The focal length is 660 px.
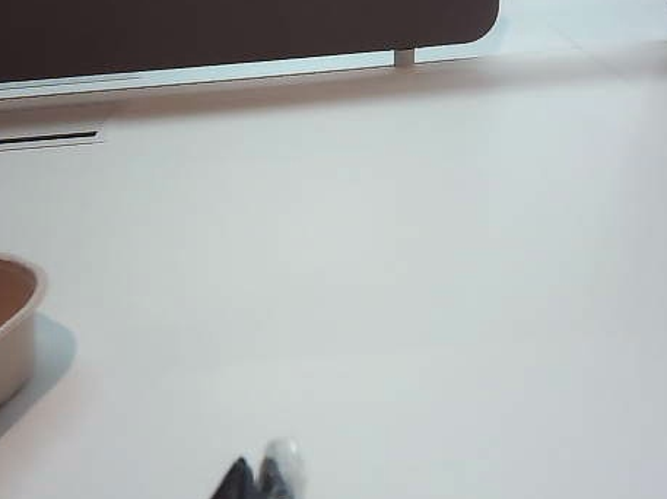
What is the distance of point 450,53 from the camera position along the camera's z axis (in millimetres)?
791

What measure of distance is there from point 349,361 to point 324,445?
5.5 centimetres

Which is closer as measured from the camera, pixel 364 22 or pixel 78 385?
pixel 78 385

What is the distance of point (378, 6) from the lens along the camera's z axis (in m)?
0.69

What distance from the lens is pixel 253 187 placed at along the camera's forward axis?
0.52 metres

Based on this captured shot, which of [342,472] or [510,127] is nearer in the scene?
[342,472]

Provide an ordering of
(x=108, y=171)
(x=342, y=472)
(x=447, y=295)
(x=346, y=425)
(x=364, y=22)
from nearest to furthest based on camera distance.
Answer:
(x=342, y=472)
(x=346, y=425)
(x=447, y=295)
(x=108, y=171)
(x=364, y=22)

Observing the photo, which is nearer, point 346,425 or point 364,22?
point 346,425

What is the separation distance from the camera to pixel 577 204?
46.5 cm

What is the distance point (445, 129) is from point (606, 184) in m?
0.16

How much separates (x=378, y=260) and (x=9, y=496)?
23.5cm

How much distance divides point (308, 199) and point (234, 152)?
11.8 cm

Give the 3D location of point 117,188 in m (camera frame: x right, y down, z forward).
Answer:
(-0.174, -0.049, 0.530)

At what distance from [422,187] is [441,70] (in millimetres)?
285

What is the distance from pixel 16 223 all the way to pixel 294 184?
209 millimetres

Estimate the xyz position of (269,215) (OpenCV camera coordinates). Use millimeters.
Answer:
(-47, -25, 479)

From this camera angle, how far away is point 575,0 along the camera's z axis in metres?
0.97

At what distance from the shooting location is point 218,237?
0.46m

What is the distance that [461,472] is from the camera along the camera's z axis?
0.28 metres

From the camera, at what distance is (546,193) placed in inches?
18.96

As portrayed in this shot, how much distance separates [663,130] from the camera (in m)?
0.56

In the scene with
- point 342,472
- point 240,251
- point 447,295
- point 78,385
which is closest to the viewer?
point 342,472

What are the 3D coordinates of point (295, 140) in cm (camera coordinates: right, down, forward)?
(-3.4, -9.8, 59.3)
